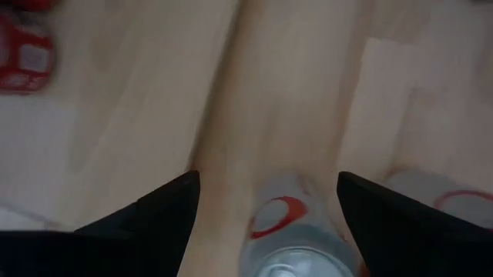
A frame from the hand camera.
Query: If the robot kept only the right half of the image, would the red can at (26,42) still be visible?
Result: no
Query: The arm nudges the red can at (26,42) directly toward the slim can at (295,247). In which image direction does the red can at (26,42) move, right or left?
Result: right
